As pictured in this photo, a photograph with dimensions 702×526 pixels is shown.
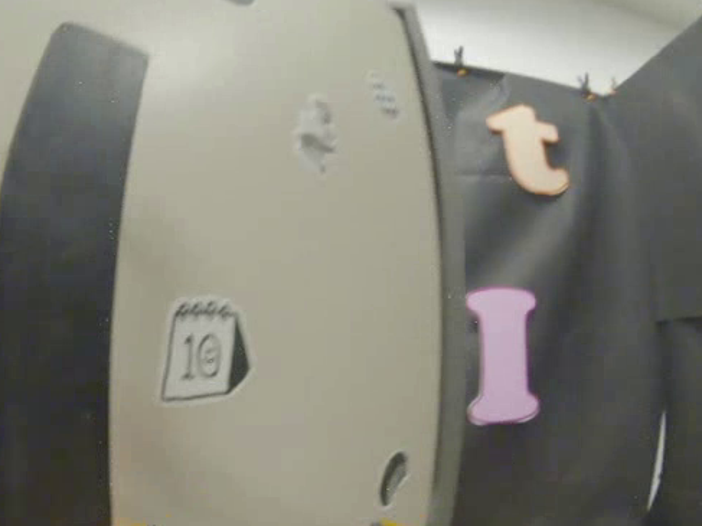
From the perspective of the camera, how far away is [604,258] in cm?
101.1

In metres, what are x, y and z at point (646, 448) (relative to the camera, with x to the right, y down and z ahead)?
(0.725, 0.425, 0.871)

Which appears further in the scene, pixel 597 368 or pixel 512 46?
pixel 512 46

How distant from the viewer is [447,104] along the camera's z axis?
1.140m

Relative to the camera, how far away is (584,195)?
1.059m

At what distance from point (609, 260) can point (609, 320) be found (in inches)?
6.36

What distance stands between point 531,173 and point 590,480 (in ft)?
2.639

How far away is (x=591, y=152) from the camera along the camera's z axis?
43.32 inches

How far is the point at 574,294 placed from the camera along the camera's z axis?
0.985 m

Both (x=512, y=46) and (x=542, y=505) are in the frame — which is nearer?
(x=542, y=505)

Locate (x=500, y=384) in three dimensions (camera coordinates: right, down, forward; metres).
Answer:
(0.321, 0.269, 0.923)

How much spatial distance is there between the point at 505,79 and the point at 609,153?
34.4cm

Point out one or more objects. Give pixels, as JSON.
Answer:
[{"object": "small sticker", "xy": [203, 353]}, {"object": "shoe cabinet", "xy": [235, 258]}]

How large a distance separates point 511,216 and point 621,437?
2.022 ft

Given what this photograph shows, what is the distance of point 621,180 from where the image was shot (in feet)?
3.531

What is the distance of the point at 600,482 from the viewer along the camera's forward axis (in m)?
0.859

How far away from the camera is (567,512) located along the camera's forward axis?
0.844m
